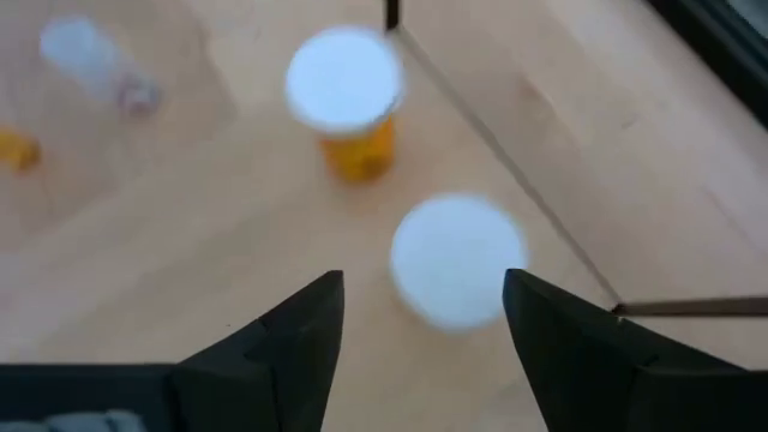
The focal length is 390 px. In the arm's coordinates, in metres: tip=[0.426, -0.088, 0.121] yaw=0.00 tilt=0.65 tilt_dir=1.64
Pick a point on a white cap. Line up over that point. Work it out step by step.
White cap: pixel (345, 70)
Going straight down, the gripper lands at: (417, 305)
Gap right in the picture ≈ -0.028 m
Gap up in the picture ≈ 0.085 m
Picture right, in the arm's axes = (cos(yaw), sin(yaw)) = (cos(0.00), sin(0.00)) = (1.000, 0.000)
Picture up, in the arm's axes = (-sin(yaw), cos(yaw)) = (0.000, 1.000)
Move = gap right × picture right + gap up × picture up = -0.028 × (1.000, 0.000) + 0.085 × (0.000, 1.000) = (-0.028, 0.085) m
Target = tip + move = (0.426, -0.088) + (-0.028, 0.085) = (0.398, -0.003) m
Length of the move = √((-0.028)² + 0.085²) = 0.089 m
Lined up before moving (within 0.02 m)? 0.089 ≥ 0.02, so no
